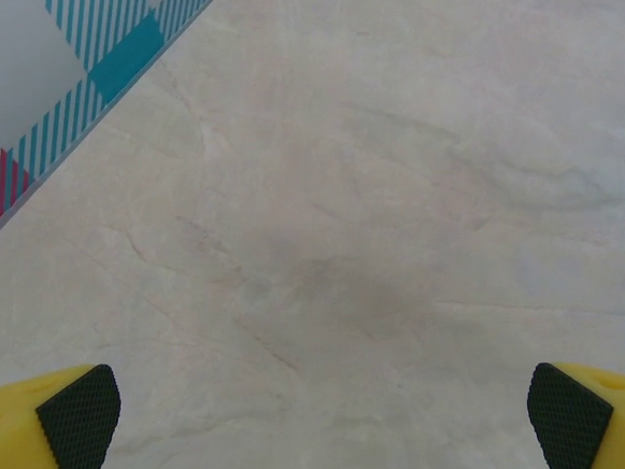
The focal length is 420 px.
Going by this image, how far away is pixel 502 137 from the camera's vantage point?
0.262 m

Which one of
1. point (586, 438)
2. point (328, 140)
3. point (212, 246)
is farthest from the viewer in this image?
point (328, 140)

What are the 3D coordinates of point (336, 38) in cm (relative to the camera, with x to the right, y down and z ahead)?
(1.8, -15.0, 31.9)

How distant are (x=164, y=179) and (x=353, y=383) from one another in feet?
0.549

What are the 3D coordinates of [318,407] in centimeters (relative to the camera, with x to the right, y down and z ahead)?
(0.3, 7.9, 19.5)

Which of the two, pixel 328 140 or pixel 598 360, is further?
pixel 328 140

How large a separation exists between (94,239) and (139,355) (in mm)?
79

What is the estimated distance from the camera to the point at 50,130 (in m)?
0.320

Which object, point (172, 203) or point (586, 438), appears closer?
point (586, 438)

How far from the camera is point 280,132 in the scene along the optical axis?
27.6 centimetres

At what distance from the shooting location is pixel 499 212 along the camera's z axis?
23.6cm

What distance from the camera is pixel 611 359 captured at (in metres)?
0.195

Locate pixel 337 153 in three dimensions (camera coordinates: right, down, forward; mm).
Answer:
(16, -51, 265)

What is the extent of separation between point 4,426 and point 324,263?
17.2 centimetres

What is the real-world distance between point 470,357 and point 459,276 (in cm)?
4.1

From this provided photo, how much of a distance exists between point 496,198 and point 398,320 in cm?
9.4

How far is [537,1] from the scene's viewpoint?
1.061ft

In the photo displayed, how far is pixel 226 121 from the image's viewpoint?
285 millimetres

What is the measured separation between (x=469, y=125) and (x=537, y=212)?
72 mm

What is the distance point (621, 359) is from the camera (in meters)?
0.194

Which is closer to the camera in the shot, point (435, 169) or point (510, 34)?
point (435, 169)

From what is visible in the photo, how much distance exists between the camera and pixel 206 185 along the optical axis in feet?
0.855

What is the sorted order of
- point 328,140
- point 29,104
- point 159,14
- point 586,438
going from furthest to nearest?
point 159,14 > point 29,104 > point 328,140 > point 586,438
